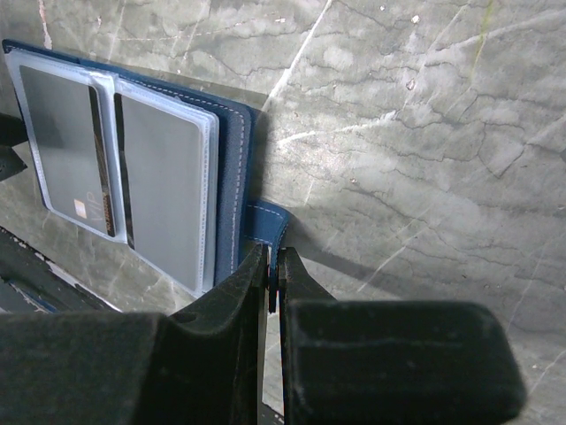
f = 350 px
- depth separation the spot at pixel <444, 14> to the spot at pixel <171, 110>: 4 cm
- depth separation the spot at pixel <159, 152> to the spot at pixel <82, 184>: 4 cm
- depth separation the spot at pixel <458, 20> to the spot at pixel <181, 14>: 4 cm
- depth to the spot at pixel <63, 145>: 19 cm
